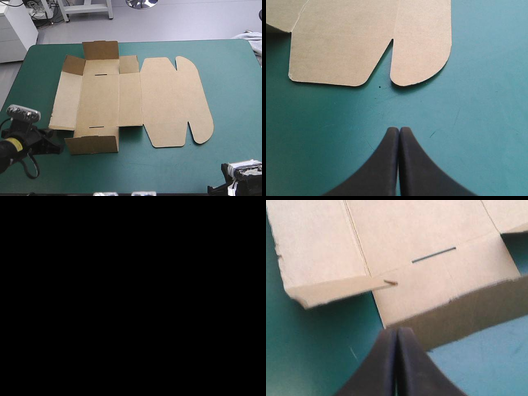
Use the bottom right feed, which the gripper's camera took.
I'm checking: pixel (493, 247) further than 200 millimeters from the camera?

Yes.

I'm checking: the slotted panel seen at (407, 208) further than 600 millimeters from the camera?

No.

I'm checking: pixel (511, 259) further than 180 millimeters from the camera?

Yes.

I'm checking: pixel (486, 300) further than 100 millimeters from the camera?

Yes.

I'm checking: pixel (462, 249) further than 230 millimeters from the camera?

Yes.

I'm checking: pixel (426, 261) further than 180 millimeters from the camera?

Yes.

